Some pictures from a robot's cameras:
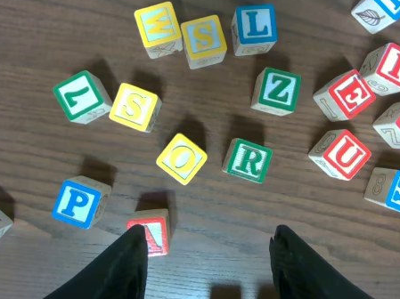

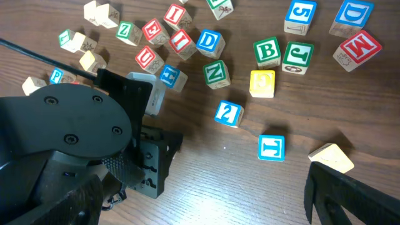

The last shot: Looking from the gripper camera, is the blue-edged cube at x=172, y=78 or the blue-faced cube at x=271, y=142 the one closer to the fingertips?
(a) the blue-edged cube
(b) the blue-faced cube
b
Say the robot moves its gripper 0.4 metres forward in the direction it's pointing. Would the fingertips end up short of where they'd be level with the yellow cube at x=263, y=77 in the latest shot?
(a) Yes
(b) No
b
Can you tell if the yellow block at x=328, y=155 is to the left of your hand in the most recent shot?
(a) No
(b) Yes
a
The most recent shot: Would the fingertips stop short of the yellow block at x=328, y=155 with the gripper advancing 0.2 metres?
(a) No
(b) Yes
a
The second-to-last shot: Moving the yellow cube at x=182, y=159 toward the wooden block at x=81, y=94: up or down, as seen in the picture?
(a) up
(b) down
a
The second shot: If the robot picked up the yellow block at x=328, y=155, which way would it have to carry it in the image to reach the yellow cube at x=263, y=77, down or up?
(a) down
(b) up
b
